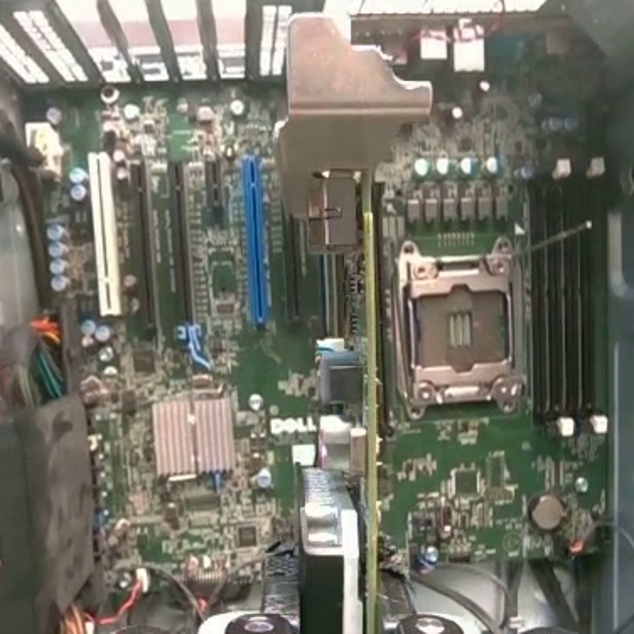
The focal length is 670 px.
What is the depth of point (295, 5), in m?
0.274
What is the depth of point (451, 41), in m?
0.345
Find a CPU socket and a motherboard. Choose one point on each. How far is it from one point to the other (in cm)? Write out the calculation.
CPU socket: at (457, 304), depth ≈ 38.5 cm
Motherboard: at (206, 314), depth ≈ 37.7 cm
Gap across the image ≈ 14.4 cm
Depth gap = 38.5 - 37.7 = 0.8 cm
Total distance = √(gap across the image² + depth gap²) = √(14.4² + 0.8²) = 14.4 cm
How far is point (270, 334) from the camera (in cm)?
38.1
